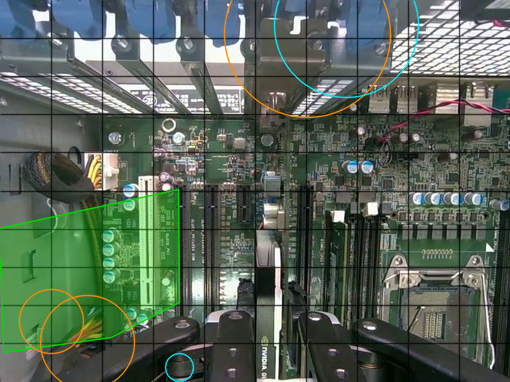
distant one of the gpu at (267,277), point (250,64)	The gpu at (267,277).
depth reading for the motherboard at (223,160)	209 mm.
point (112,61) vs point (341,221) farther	Point (341,221).
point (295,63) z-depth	100 mm.
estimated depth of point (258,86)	131 mm.
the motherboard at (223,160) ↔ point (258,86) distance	85 mm.
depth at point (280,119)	172 mm.
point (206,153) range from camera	209 mm.
